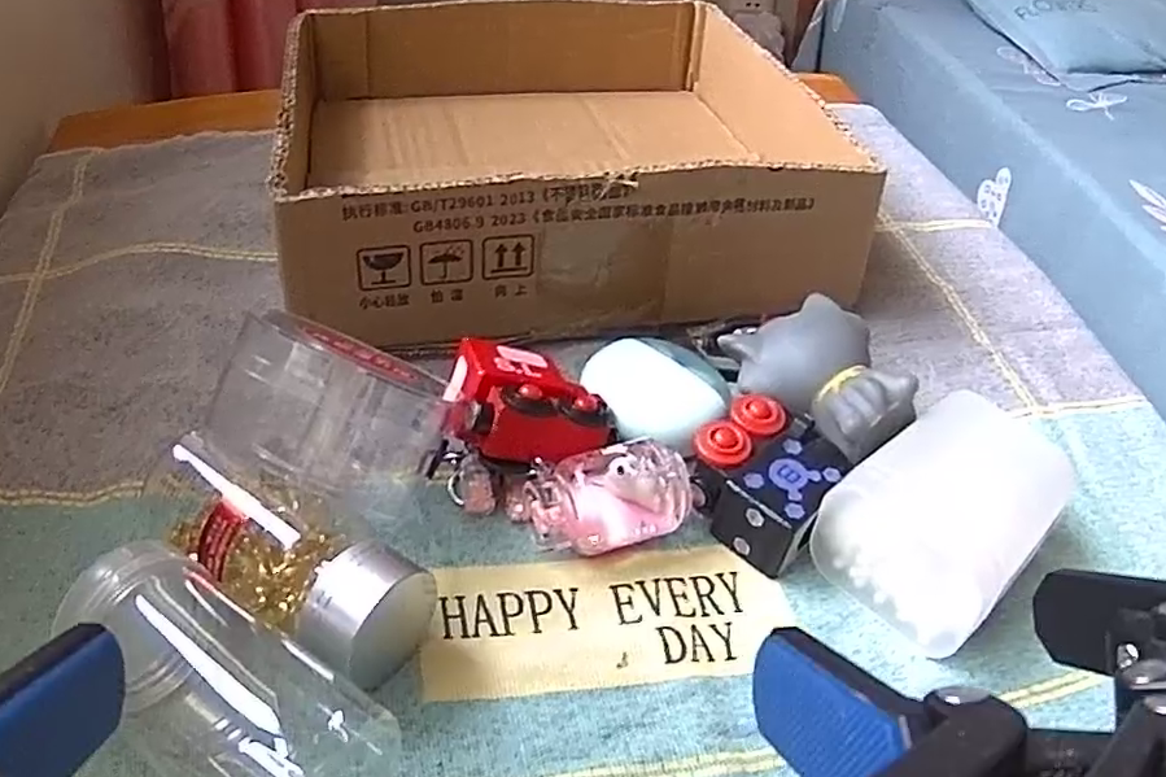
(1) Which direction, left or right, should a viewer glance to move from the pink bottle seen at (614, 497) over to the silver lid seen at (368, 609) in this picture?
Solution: Left
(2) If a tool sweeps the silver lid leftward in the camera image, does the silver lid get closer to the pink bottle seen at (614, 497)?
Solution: No
